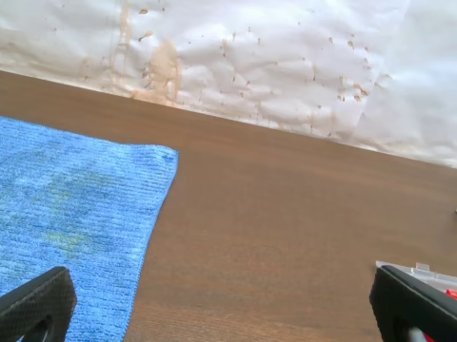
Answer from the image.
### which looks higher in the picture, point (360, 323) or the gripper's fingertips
the gripper's fingertips

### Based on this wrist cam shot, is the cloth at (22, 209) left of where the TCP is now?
yes

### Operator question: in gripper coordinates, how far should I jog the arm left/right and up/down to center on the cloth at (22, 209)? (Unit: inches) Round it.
left 8 in, down 4 in

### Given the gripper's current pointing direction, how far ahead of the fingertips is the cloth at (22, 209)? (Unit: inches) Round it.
7 in

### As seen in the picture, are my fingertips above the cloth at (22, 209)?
no

